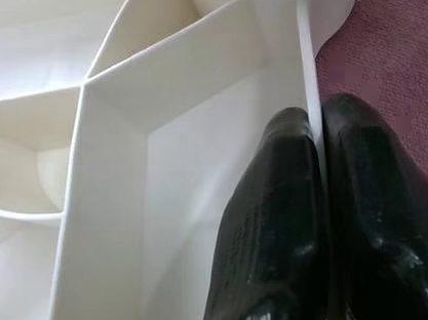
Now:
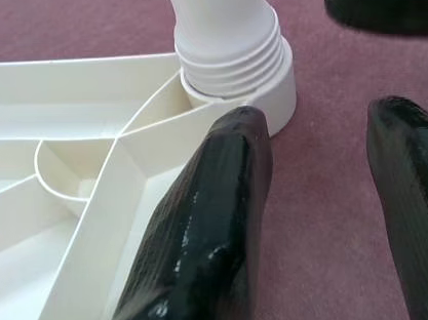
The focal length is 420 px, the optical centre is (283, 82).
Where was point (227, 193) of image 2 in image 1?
on the gripper
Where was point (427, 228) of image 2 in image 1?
on the gripper
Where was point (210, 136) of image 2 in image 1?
on the gripper
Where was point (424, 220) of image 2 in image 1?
on the gripper
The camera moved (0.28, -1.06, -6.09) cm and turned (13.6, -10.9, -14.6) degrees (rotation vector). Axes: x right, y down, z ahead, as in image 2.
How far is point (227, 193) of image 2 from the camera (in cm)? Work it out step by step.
Same point in image 1: it moves with the camera, so can't triangulate
Depth by eye: about 6.4 cm
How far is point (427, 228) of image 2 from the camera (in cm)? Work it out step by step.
Same point in image 1: it moves with the camera, so can't triangulate
Depth by eye: about 6.1 cm
